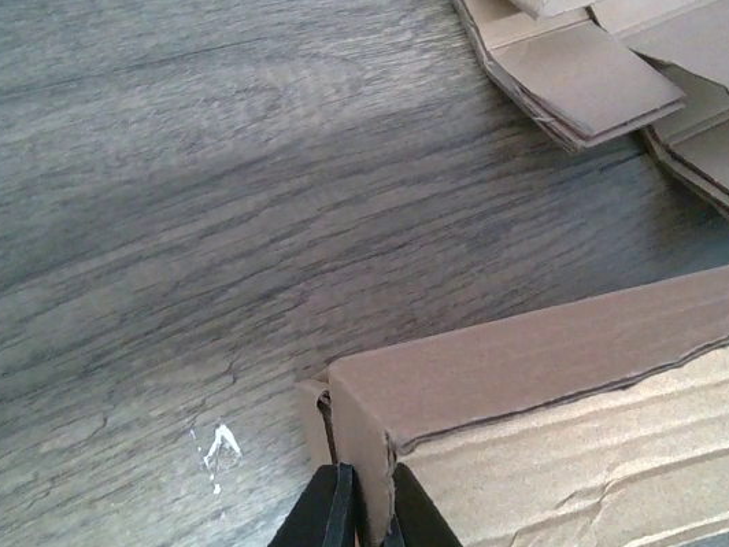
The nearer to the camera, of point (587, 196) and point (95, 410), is point (95, 410).
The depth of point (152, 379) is 18.5 cm.
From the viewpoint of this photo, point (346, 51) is 22.3 cm away.
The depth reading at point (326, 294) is 20.3 cm.
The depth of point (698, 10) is 24.9 cm.
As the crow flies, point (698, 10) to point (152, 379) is 28.2 cm.
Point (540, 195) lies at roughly 22.9 cm from the camera.
